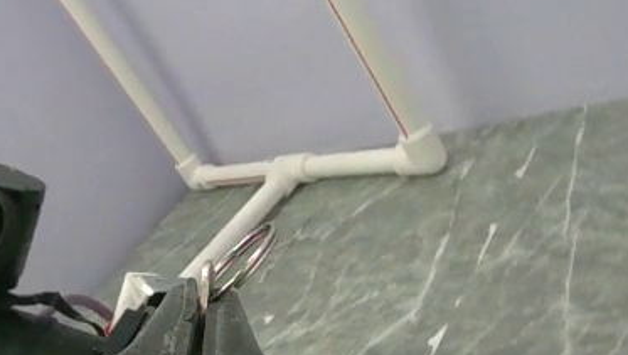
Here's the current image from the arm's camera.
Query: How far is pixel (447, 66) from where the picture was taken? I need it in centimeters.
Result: 74.3 cm
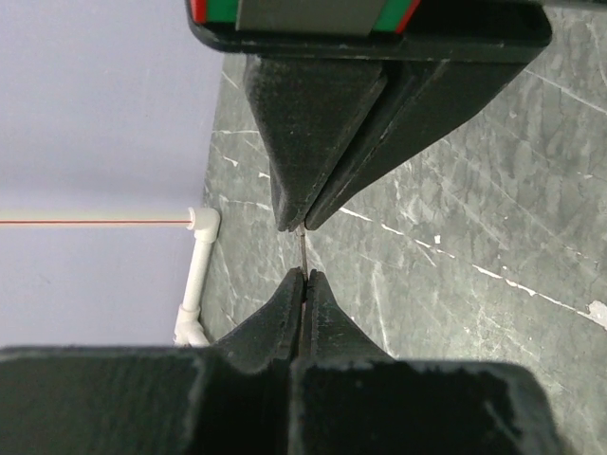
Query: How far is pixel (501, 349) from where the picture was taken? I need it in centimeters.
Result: 29.2 cm
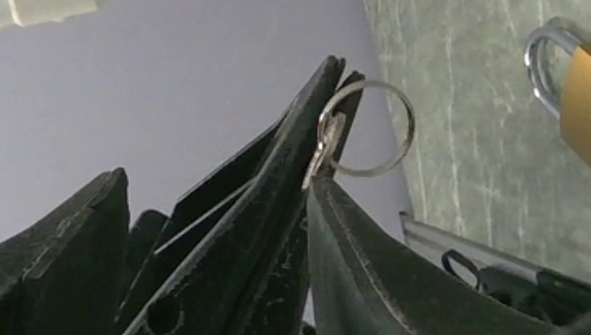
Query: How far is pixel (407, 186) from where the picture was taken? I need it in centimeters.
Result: 77.7 cm
